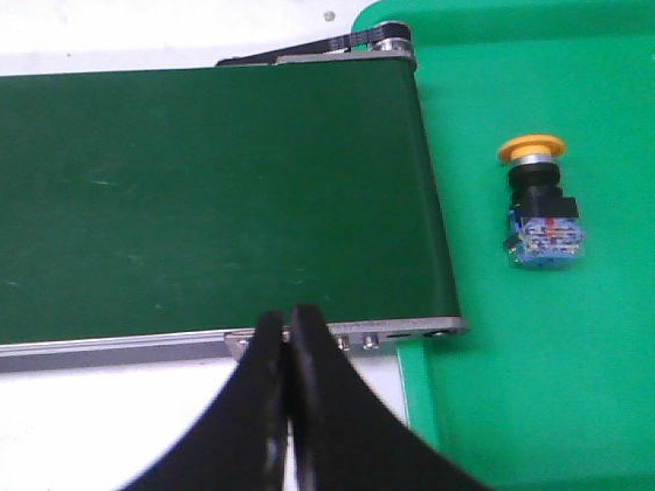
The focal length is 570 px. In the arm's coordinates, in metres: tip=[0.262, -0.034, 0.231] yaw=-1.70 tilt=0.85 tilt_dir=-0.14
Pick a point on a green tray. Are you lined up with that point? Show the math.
Green tray: at (543, 400)
Where the gripper would land, going straight down: (291, 450)
Error right in the image ≈ 0.136 m
Error up in the image ≈ 0.024 m
Image right, in the arm's axes = (cos(yaw), sin(yaw)) = (cos(-1.70), sin(-1.70)) = (-0.129, -0.992)
Image up, in the arm's axes = (-sin(yaw), cos(yaw)) = (0.992, -0.129)
Move = error right × image right + error up × image up = 0.136 × (-0.129, -0.992) + 0.024 × (0.992, -0.129) = (0.006, -0.138) m
New position = tip + move = (0.262, -0.034) + (0.006, -0.138) = (0.268, -0.172) m
Length of the move = √(0.006² + (-0.138)²) = 0.138 m
Lined up (within 0.02 m)? 0.138 ≥ 0.02, so no
